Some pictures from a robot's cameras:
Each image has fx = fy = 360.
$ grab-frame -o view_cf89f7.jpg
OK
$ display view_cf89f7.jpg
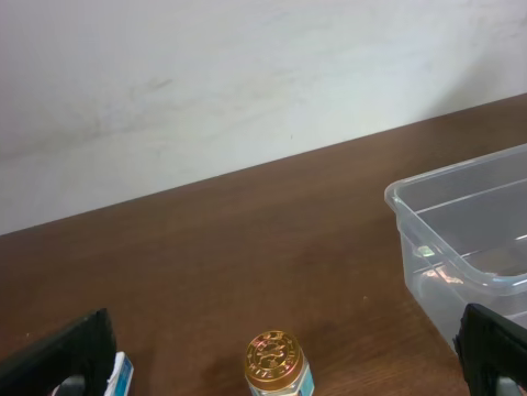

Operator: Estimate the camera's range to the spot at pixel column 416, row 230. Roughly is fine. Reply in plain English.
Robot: Looking through the camera, the spot at pixel column 416, row 230 is about 9 in away.
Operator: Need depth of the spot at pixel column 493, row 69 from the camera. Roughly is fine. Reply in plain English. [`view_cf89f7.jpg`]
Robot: The distance from the camera to the spot at pixel column 493, row 69 comes out to 24 in.
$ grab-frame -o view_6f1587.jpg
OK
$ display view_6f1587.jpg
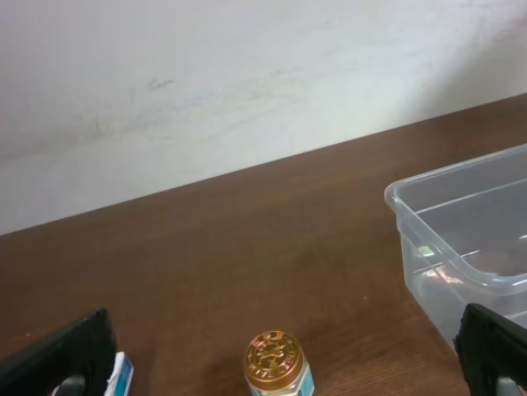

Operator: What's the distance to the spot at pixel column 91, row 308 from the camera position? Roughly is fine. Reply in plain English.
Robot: From the viewpoint of this photo, the spot at pixel column 91, row 308 is 16 in away.
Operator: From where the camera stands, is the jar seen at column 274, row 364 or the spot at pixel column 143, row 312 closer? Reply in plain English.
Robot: Weighing the jar seen at column 274, row 364 against the spot at pixel column 143, row 312 for camera distance, the nearer is the jar seen at column 274, row 364.
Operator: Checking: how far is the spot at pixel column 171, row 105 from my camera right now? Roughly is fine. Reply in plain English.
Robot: As far as I can tell, the spot at pixel column 171, row 105 is 22 in from the camera.
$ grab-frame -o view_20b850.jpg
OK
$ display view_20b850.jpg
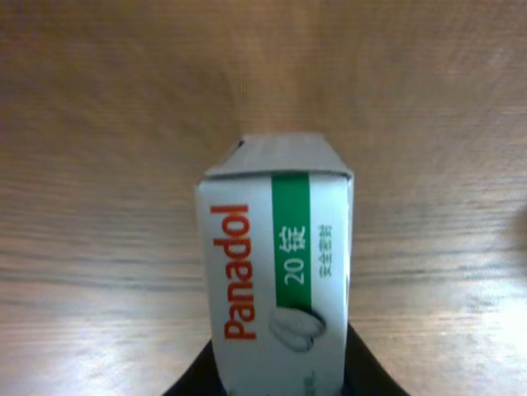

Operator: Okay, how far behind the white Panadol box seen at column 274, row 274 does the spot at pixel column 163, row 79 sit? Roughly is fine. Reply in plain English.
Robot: Depth-wise, the spot at pixel column 163, row 79 exceeds the white Panadol box seen at column 274, row 274 by 3 in.
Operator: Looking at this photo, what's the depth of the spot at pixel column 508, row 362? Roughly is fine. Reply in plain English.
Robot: The spot at pixel column 508, row 362 is at a depth of 6 in.
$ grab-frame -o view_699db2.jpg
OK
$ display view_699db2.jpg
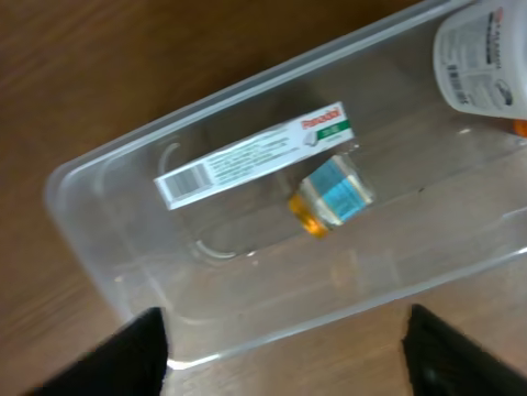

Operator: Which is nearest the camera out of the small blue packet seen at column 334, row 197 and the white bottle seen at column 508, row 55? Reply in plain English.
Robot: Between the small blue packet seen at column 334, row 197 and the white bottle seen at column 508, row 55, the one more in the foreground is the white bottle.
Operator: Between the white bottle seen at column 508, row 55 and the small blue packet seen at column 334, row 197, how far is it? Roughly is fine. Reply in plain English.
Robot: The white bottle seen at column 508, row 55 lies at a distance from the small blue packet seen at column 334, row 197 of about 5 in.
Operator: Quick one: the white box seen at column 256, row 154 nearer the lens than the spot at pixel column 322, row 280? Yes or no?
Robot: yes
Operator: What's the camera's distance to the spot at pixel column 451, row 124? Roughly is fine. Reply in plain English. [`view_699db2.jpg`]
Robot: The camera is separated from the spot at pixel column 451, row 124 by 10 in.
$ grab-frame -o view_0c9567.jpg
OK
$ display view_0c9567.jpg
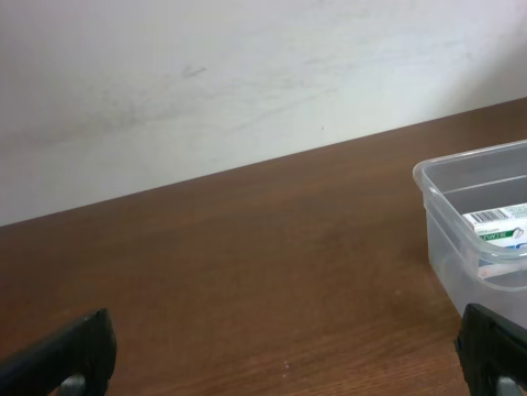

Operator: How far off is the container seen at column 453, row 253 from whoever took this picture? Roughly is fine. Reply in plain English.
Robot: The estimated depth of the container seen at column 453, row 253 from the camera is 10 in.
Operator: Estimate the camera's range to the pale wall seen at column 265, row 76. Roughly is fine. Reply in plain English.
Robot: The distance from the camera to the pale wall seen at column 265, row 76 comes out to 22 in.
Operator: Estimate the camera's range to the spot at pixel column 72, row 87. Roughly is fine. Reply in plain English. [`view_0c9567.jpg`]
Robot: The depth at the spot at pixel column 72, row 87 is 22 in.
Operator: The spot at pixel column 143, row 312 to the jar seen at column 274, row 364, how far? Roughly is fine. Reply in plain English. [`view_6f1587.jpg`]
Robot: The distance of the spot at pixel column 143, row 312 from the jar seen at column 274, row 364 is about 8 in.
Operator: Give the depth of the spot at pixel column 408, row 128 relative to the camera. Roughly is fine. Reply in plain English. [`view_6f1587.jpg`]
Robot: From the lens, the spot at pixel column 408, row 128 is about 25 in away.
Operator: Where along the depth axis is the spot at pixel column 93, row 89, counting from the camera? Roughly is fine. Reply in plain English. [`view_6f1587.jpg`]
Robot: From the lens, the spot at pixel column 93, row 89 is about 21 in away.
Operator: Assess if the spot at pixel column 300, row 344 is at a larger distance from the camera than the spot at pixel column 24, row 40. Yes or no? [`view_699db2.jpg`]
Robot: yes
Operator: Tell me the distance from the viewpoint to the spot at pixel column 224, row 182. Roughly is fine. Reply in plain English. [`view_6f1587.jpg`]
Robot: The spot at pixel column 224, row 182 has a depth from the camera of 24 in.
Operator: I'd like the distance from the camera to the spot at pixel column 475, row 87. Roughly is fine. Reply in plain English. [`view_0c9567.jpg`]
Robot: The spot at pixel column 475, row 87 appears at a camera distance of 24 in.
